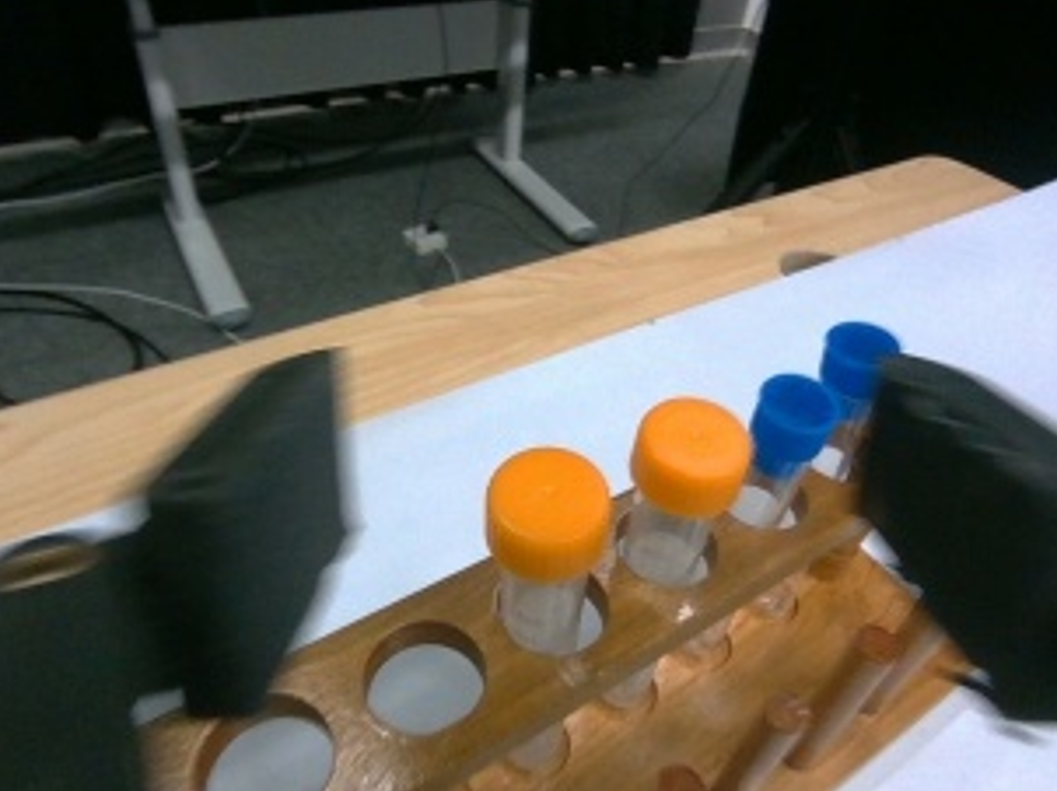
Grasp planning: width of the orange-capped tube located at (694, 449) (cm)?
1.8 centimeters
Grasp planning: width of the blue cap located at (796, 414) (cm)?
1.4 centimeters
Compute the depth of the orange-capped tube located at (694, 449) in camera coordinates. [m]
I'd estimate 0.137 meters.
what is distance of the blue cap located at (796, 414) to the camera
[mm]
The camera is 153 millimeters from the blue cap located at (796, 414).
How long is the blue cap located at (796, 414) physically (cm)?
2.0 centimeters or so.
